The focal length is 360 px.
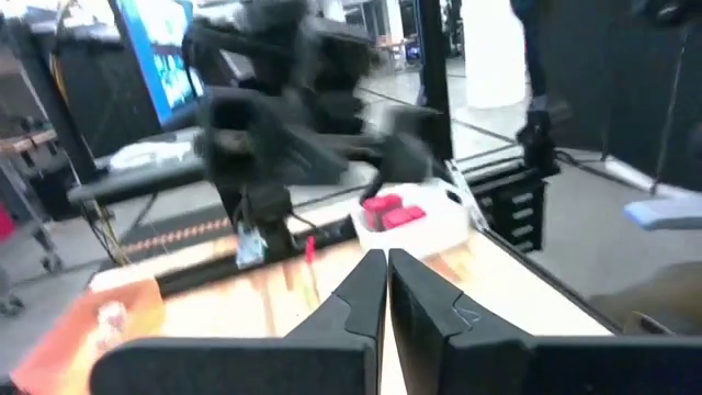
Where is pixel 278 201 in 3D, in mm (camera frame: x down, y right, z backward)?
(1, -139, -649)

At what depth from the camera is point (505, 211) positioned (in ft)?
2.623

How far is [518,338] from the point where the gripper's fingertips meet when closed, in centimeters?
7.2

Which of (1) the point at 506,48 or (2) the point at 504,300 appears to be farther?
(1) the point at 506,48

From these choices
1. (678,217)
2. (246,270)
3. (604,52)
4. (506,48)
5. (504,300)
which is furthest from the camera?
(506,48)

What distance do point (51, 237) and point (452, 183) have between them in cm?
425.0

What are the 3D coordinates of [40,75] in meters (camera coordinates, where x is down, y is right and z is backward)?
(-0.308, -0.770, -0.862)

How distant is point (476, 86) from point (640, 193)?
7.043ft

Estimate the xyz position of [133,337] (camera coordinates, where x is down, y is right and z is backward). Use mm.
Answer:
(203, -330, -525)

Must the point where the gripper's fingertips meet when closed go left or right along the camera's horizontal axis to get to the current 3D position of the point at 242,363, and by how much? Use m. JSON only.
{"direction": "left", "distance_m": 0.021}

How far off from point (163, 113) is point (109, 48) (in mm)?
359

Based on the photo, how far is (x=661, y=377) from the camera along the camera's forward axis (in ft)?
0.117

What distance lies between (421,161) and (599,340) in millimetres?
202

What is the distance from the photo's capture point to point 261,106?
22.3 cm

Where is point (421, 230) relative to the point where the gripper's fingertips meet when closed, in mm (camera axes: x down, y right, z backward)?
(31, 103, -485)

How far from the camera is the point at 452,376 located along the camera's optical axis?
0.056 meters

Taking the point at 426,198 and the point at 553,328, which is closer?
the point at 553,328

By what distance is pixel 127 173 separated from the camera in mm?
985

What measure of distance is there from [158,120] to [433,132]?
0.697 m

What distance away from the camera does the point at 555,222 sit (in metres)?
2.153

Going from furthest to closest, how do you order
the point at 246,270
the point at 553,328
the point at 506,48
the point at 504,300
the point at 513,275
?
1. the point at 506,48
2. the point at 246,270
3. the point at 513,275
4. the point at 504,300
5. the point at 553,328

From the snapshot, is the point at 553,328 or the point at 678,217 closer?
the point at 553,328

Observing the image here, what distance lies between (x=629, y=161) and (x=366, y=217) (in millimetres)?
2576

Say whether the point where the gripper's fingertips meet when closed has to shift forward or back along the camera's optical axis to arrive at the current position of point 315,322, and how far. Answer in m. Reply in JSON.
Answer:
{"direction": "back", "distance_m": 0.046}

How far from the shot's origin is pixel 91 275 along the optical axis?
278.3 cm

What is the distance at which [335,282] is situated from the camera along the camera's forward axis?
616 millimetres

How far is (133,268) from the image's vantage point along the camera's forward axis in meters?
0.789
